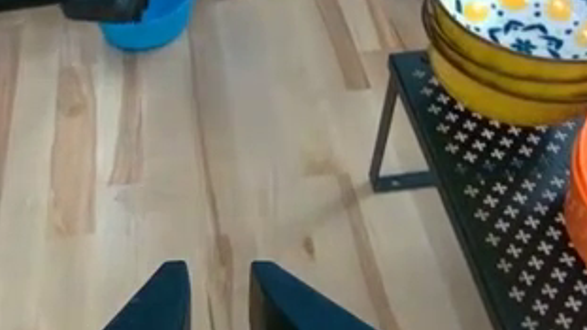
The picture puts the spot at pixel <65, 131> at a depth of 56.1 centimeters.
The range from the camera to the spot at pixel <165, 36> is 62.7 centimeters.
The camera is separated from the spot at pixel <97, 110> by 58.1 centimeters.
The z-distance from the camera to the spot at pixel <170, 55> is 63.3 centimeters.
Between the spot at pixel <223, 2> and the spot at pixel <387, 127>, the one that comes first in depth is the spot at pixel <387, 127>.
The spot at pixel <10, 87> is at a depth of 59.6 centimeters.
